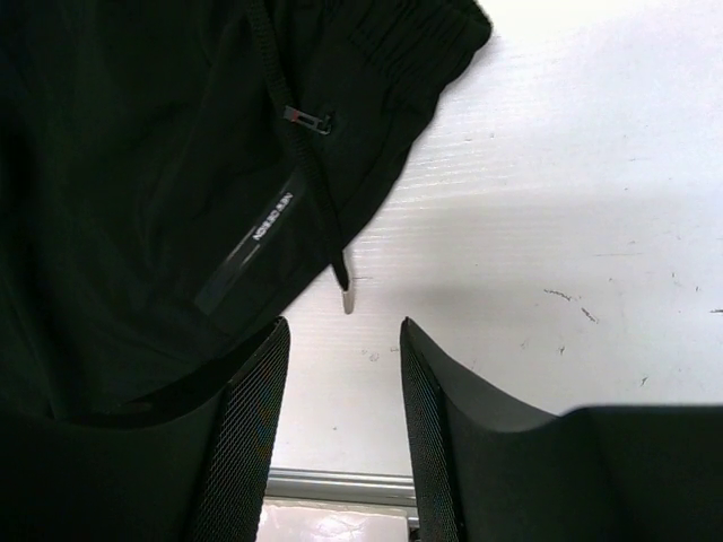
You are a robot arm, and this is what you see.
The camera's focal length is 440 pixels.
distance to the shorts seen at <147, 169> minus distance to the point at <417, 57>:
4.4 centimeters.
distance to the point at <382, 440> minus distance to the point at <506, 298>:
5.7 centimeters.
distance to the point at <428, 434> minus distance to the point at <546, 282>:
-16.2 centimeters.
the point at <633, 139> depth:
21.3 centimeters.
